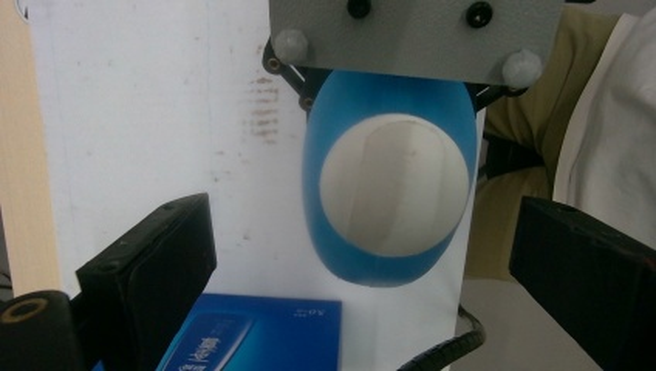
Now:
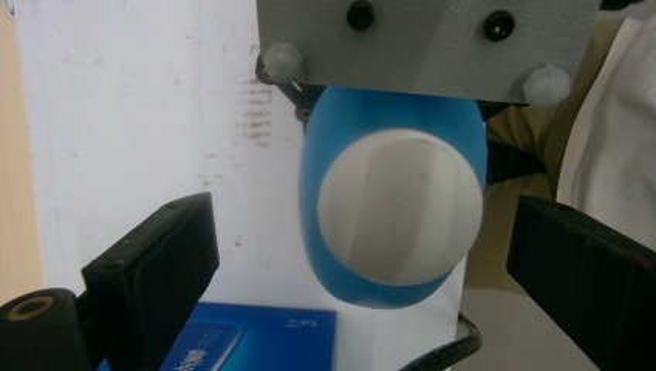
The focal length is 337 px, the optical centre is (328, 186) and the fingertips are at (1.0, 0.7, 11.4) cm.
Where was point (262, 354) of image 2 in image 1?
[272, 342]
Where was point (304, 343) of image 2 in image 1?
[311, 333]
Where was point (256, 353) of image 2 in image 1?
[266, 340]
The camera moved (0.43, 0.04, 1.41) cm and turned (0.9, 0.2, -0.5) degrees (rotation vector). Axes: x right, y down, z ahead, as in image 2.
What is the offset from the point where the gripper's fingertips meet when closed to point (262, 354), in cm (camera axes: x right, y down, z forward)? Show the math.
In image 1: (272, 342)
Lens distortion: small
With the camera's turn undone = (272, 342) rotated by (-0.9, -0.2, 0.5) degrees = (269, 348)
Shift in x = 269 - 262 = 7 px, too small to triangulate
Depth ≈ 31.5 cm
Right of the camera ≈ -6.2 cm
Down from the camera ≈ 15.9 cm
Offset = (right, down, depth) - fingertips = (-6.2, 15.9, 31.5) - (1.0, 0.7, 11.4) = (-7.2, 15.2, 20.1) cm
Between the fingers? no
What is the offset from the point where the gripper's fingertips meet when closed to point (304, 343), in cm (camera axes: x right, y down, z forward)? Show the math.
In image 1: (311, 333)
Lens distortion: small
With the camera's turn undone = (311, 333) rotated by (-0.9, -0.2, 0.5) degrees = (308, 339)
Shift in x = 308 - 304 = 4 px, too small to triangulate
Depth ≈ 33.2 cm
Right of the camera ≈ -2.4 cm
Down from the camera ≈ 15.7 cm
Offset = (right, down, depth) - fingertips = (-2.4, 15.7, 33.2) - (1.0, 0.7, 11.4) = (-3.4, 15.0, 21.8) cm
Between the fingers? no
